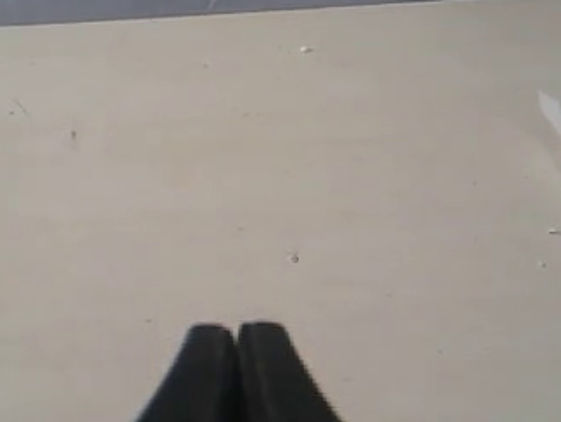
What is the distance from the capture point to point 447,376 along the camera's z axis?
365 millimetres

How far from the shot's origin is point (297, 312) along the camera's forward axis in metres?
0.397

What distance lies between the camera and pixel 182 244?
1.443ft

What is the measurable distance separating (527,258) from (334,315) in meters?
0.105

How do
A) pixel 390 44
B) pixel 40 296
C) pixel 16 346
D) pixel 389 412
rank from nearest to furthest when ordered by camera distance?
pixel 389 412 < pixel 16 346 < pixel 40 296 < pixel 390 44

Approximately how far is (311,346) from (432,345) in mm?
53

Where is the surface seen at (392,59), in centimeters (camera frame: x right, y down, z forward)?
(8.1, -10.9, 61.2)

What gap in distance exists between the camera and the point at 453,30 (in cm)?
65.2

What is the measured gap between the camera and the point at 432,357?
37.4 centimetres

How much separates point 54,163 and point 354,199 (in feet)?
0.596

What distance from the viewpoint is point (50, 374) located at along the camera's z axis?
1.204 ft

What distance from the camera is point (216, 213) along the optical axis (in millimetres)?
462

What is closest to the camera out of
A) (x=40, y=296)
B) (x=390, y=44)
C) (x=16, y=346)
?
(x=16, y=346)

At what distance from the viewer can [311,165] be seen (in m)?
0.499

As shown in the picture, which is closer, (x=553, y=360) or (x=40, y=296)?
(x=553, y=360)

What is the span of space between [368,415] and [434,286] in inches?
3.42

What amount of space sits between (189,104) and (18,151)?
116mm

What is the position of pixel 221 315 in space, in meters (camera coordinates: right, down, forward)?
(-0.027, 0.048, 0.396)

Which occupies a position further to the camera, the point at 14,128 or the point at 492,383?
the point at 14,128

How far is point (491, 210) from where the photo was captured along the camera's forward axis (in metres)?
0.461

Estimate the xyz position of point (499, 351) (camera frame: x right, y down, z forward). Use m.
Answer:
(0.094, 0.060, 0.377)

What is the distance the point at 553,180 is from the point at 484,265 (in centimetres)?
9.1
